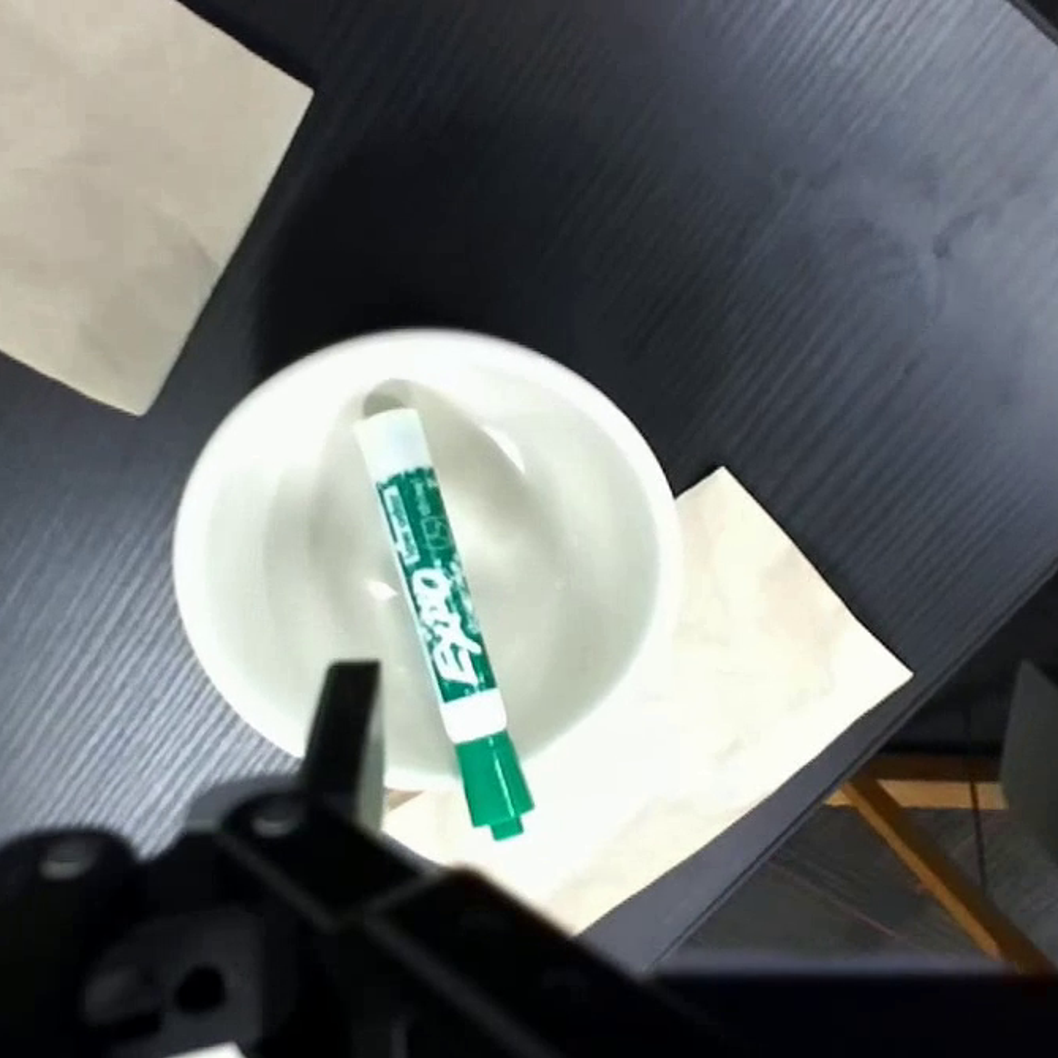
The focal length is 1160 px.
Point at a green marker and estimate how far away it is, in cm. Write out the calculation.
Location: (432, 585)
Edge pixels: (383, 410), (510, 839)
Size in pixels = √((510 - 383)² + (839 - 410)²) = 447 px
True size ≈ 12.4 cm
Distance from the camera = focal length · true size / size in pixels = 1160 · 12.4 / 447 = 32.2 cm
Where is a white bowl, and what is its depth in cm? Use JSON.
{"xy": [593, 634], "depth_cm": 33.8}
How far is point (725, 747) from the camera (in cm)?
39.2
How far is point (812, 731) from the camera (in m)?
0.390
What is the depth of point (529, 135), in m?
0.304
